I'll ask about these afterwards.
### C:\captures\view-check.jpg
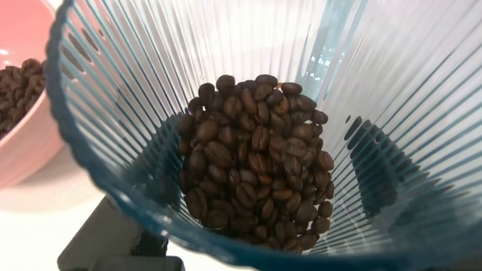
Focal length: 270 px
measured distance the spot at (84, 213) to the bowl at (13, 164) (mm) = 54
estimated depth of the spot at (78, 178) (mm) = 195
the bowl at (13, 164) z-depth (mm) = 151
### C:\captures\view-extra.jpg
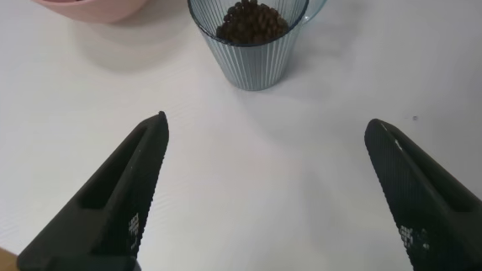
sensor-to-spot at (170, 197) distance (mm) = 275
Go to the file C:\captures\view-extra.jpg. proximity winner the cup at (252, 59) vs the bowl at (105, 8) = cup
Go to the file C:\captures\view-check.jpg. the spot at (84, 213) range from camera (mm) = 185
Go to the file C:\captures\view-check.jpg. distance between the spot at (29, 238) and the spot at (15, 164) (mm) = 58
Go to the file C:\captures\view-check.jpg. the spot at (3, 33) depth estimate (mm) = 199
